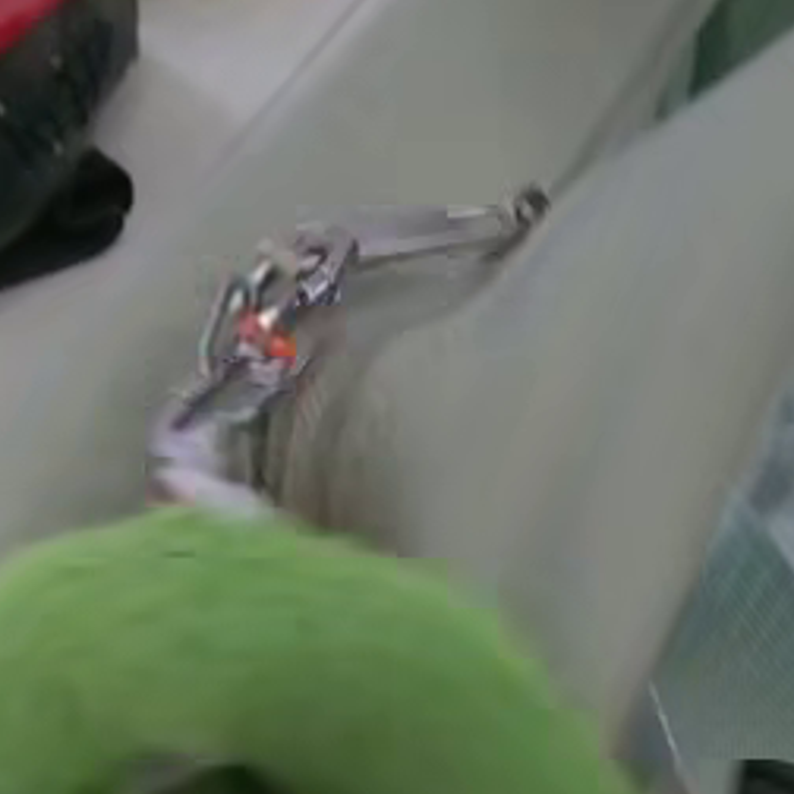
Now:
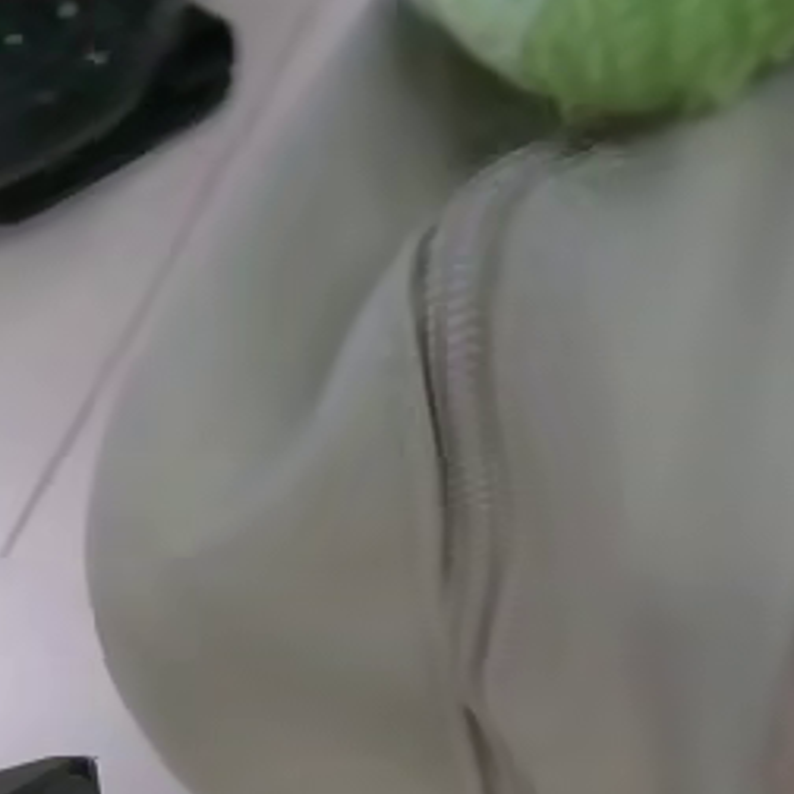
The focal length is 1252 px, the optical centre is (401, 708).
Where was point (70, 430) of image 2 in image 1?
out of view
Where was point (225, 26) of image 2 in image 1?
[126, 175]
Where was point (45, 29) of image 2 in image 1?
out of view
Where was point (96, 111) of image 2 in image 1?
out of view
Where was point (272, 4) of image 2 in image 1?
[172, 163]
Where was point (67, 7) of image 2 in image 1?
out of view
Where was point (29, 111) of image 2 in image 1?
out of view
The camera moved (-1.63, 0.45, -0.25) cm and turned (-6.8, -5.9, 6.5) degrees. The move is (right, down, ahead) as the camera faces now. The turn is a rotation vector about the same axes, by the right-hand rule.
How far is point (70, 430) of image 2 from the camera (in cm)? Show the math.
Same point in image 1: out of view, so can't triangulate
Depth ~ 34.3 cm
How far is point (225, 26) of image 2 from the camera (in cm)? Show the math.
Same point in image 1: (126, 175)
Lens distortion: too large to triangulate
Depth ~ 38.5 cm
